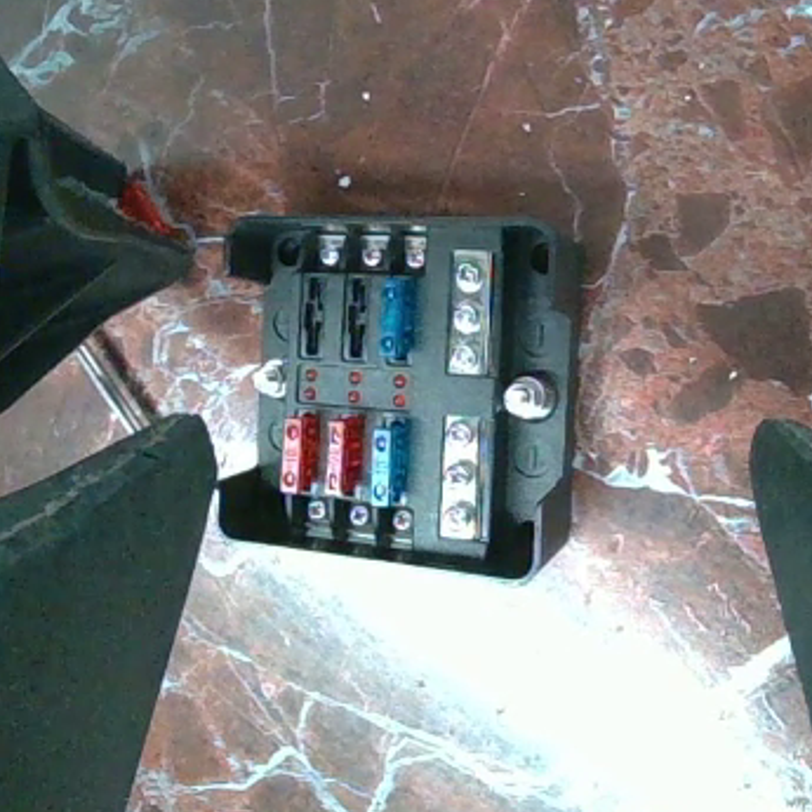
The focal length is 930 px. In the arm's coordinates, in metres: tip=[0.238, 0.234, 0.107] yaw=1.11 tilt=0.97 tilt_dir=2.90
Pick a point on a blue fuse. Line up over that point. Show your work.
Blue fuse: pixel (389, 443)
Going straight down, the gripper lands at: (568, 416)
Offset right in the picture ≈ -0.040 m
Offset up in the picture ≈ -0.007 m
Picture right, in the arm's axes = (cos(yaw), sin(yaw)) = (cos(1.11), sin(1.11)) = (0.445, 0.896)
Picture up, in the arm's axes = (-sin(yaw), cos(yaw)) = (-0.896, 0.445)
Move = offset right × picture right + offset up × picture up = -0.040 × (0.445, 0.896) + (-0.007) × (-0.896, 0.445) = (-0.012, -0.039) m
Target = tip + move = (0.238, 0.234) + (-0.012, -0.039) = (0.226, 0.195) m
Length of the move = √((-0.012)² + (-0.039)²) = 0.041 m
Already lined up (within 0.02 m)? 0.041 ≥ 0.02, so no
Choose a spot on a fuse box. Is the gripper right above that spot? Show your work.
Fuse box: pixel (420, 337)
Going straight down, the gripper lands at: (568, 416)
Offset right in the picture ≈ -0.034 m
Offset up in the picture ≈ 0.019 m
Picture right, in the arm's axes = (cos(yaw), sin(yaw)) = (cos(1.11), sin(1.11)) = (0.445, 0.896)
Picture up, in the arm's axes = (-sin(yaw), cos(yaw)) = (-0.896, 0.445)
Move = offset right × picture right + offset up × picture up = -0.034 × (0.445, 0.896) + 0.019 × (-0.896, 0.445) = (-0.032, -0.022) m
Target = tip + move = (0.238, 0.234) + (-0.032, -0.022) = (0.206, 0.212) m
Length of the move = √((-0.032)² + (-0.022)²) = 0.039 m
Lined up (within 0.02 m)? 0.039 ≥ 0.02, so no
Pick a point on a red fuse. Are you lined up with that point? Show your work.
Red fuse: pixel (300, 434)
Going straight down, the gripper lands at: (568, 416)
Offset right in the picture ≈ -0.064 m
Offset up in the picture ≈ -0.005 m
Picture right, in the arm's axes = (cos(yaw), sin(yaw)) = (cos(1.11), sin(1.11)) = (0.445, 0.896)
Picture up, in the arm's axes = (-sin(yaw), cos(yaw)) = (-0.896, 0.445)
Move = offset right × picture right + offset up × picture up = -0.064 × (0.445, 0.896) + (-0.005) × (-0.896, 0.445) = (-0.024, -0.060) m
Target = tip + move = (0.238, 0.234) + (-0.024, -0.060) = (0.214, 0.174) m
Length of the move = √((-0.024)² + (-0.060)²) = 0.065 m
Lined up (within 0.02 m)? 0.065 ≥ 0.02, so no
